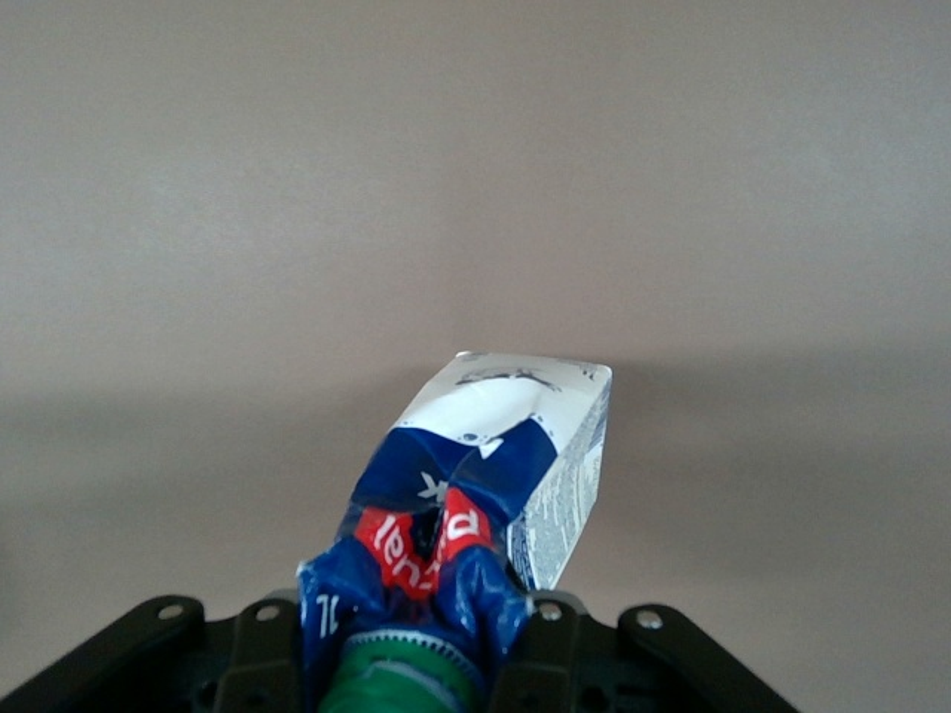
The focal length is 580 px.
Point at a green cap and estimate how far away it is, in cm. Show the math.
Location: (388, 675)
Edge pixels: (336, 672), (470, 672)
Size in the image = 470 - 336 = 134 px
True size: about 2.4 cm
Distance from the camera = focal length * true size / size in the image = 580 * 2.4 / 134 = 10.4 cm
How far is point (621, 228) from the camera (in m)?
0.323
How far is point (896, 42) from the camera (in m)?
0.301
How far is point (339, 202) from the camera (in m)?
0.331
